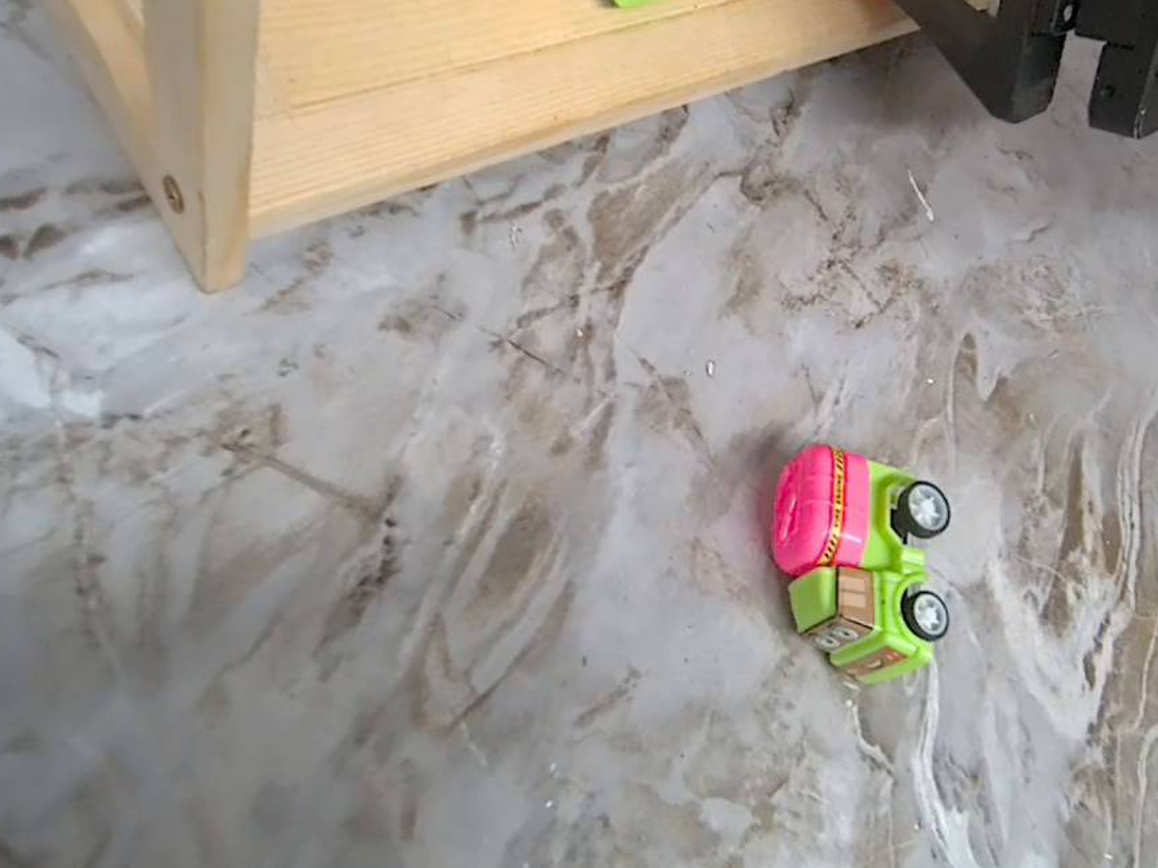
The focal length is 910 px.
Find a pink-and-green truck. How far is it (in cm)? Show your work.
Pixel: (859, 563)
Edge pixels: (861, 457), (861, 683)
Size in the image = 683 - 457 = 226 px
Actual size ~ 5.1 cm
Distance = focal length * actual size / size in the image = 910 * 5.1 / 226 = 20.5 cm
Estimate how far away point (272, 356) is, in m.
0.190
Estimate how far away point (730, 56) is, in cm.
24.8
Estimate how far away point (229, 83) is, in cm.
13.5
